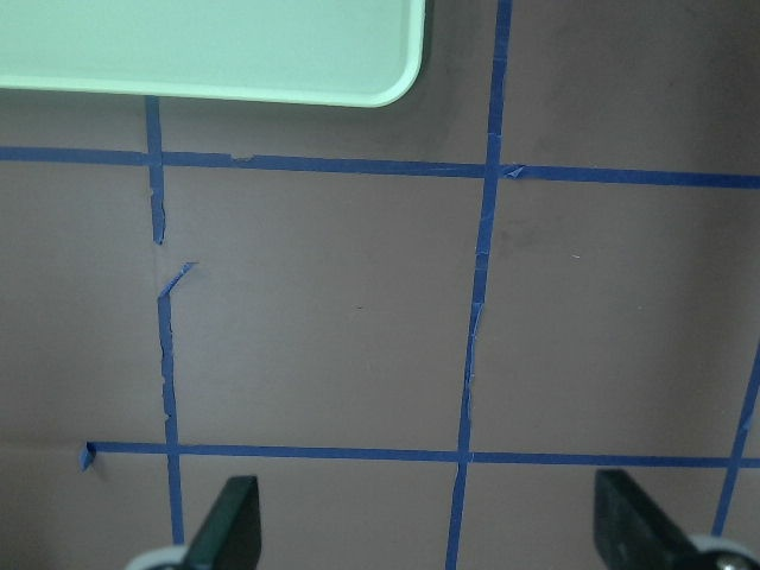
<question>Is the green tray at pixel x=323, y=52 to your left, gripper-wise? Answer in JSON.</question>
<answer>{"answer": true}</answer>
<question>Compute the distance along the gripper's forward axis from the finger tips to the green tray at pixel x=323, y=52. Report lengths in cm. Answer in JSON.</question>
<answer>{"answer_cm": 24.0}</answer>
